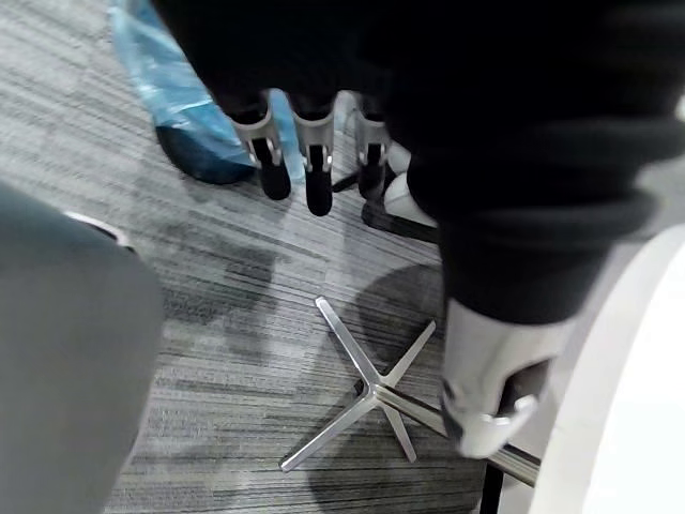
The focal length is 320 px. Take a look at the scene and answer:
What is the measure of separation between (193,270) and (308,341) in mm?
252

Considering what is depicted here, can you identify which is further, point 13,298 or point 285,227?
point 285,227

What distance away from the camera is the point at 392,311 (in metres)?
0.748

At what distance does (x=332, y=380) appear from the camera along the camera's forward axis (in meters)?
0.666

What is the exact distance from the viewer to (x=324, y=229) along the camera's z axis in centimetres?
67.0

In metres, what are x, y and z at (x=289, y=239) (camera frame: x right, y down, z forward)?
(-0.121, -0.052, 0.630)

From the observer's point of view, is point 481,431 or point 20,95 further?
point 20,95

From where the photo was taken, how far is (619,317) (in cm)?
18.1

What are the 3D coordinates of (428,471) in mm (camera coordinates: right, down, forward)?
(189, 504, 789)

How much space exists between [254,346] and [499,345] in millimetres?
581

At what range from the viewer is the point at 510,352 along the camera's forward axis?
0.063 metres

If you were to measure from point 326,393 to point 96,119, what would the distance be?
60.9 cm

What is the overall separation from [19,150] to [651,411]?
692 millimetres

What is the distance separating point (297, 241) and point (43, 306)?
0.522 metres

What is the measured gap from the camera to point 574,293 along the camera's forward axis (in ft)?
0.179

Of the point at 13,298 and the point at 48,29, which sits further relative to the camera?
the point at 48,29

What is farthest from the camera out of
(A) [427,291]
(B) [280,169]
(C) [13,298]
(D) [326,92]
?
(A) [427,291]

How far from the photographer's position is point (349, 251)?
69.8 cm

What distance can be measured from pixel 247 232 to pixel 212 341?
19.9 cm

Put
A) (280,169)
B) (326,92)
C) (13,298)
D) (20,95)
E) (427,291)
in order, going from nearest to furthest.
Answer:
1. (326,92)
2. (13,298)
3. (280,169)
4. (20,95)
5. (427,291)

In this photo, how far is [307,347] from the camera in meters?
0.643

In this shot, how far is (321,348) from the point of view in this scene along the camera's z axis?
2.156 ft

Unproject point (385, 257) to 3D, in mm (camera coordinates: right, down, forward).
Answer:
(80, -19, 746)
